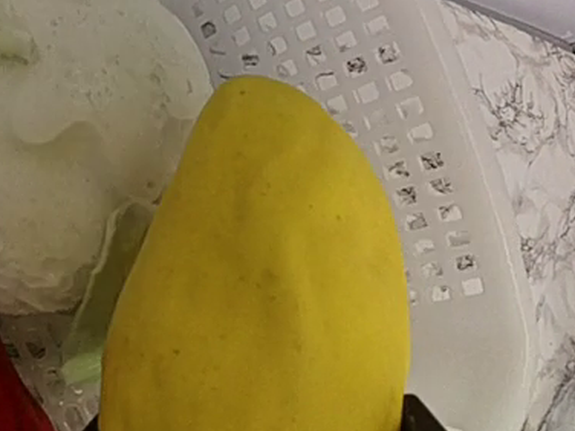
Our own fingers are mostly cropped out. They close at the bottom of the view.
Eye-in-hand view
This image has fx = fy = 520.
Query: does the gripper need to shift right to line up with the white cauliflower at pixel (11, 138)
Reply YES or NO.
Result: NO.
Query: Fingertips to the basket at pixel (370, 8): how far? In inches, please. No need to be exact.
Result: 5 in.
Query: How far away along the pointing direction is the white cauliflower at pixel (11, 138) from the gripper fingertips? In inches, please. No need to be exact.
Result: 1 in.
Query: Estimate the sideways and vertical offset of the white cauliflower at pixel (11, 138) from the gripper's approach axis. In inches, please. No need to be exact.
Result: 2 in left, 2 in up.
